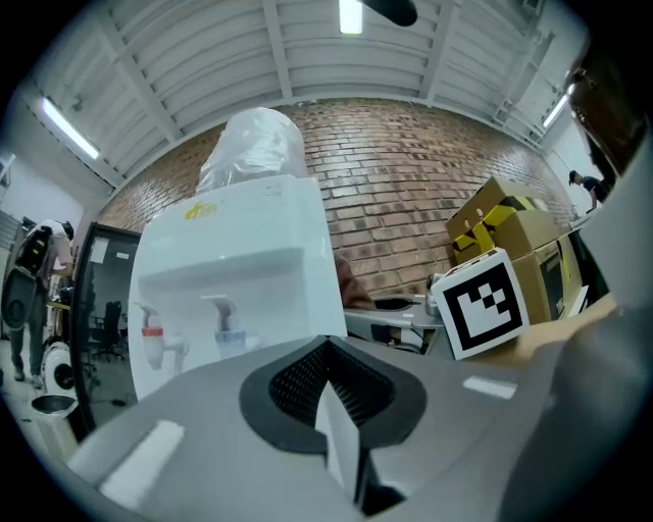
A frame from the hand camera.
Q1. Can you tell how far the point at (386, 301) is from the camera? Reply in plain English.
A1. About 0.195m from the camera.

Q2. Which is closer to the camera if you compare the point at (287, 392) and the point at (214, 238)? Reply in plain English.
A2. The point at (287, 392) is nearer the lens.

Q3. Estimate how far from the lens the point at (461, 272) is. Reply in plain English.
A3. About 0.088m from the camera.

Q4. What is the distance between the point at (461, 272) and the point at (318, 313), measured point to point? Reply in plain English.
A4. Roughly 0.114m in a straight line.

Q5. From where this photo was taken, how far away is the point at (318, 313)? Reply in plain English.
A5. 0.124m from the camera.

